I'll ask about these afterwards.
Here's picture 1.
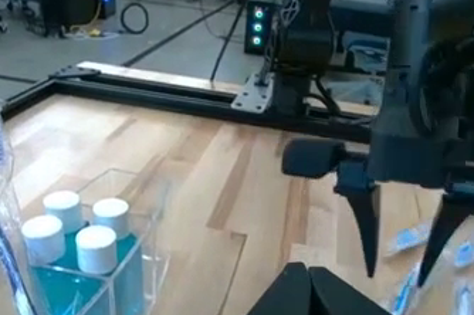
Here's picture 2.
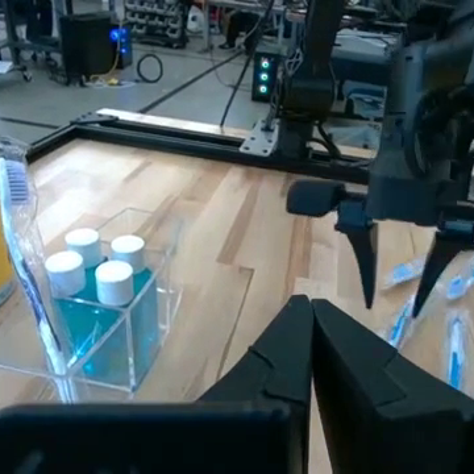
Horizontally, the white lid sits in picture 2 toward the left.
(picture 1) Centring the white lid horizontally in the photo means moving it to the right.
